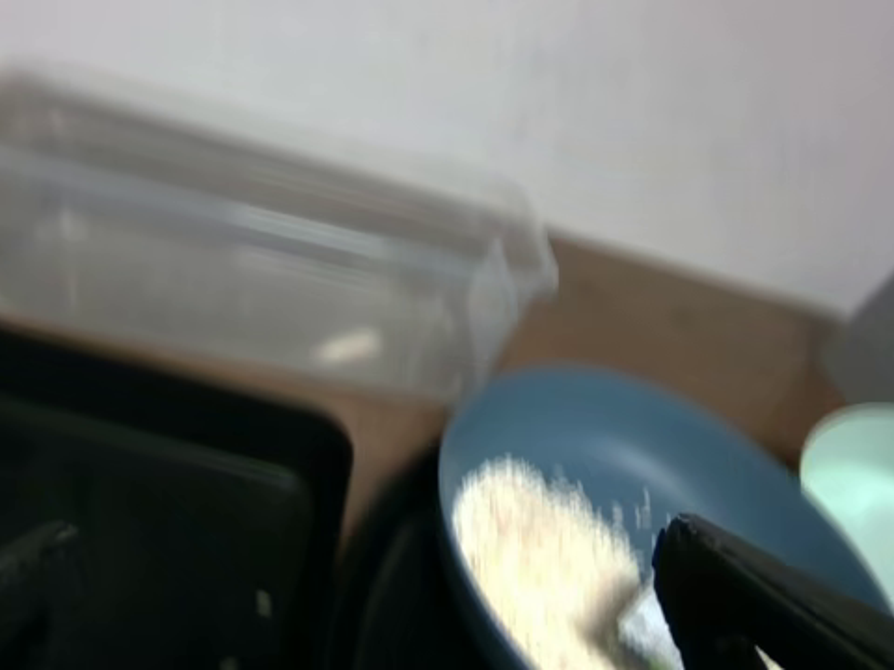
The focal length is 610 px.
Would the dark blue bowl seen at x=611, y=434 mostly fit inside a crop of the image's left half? no
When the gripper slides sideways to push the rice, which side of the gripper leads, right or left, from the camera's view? right
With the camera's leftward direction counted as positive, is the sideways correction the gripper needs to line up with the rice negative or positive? negative
